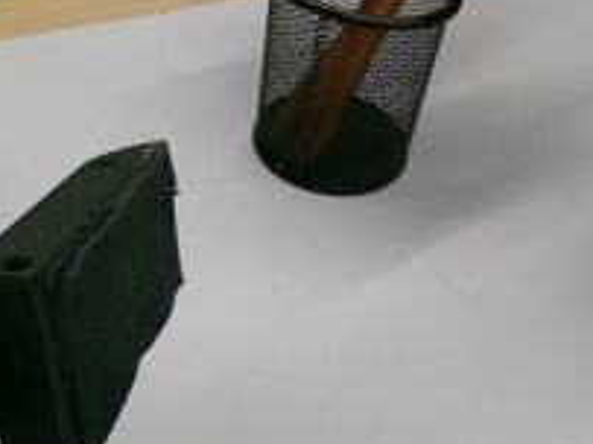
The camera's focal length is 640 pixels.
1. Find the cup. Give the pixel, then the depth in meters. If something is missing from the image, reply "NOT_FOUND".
(343, 77), 0.27 metres
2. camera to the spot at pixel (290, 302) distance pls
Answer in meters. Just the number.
0.27
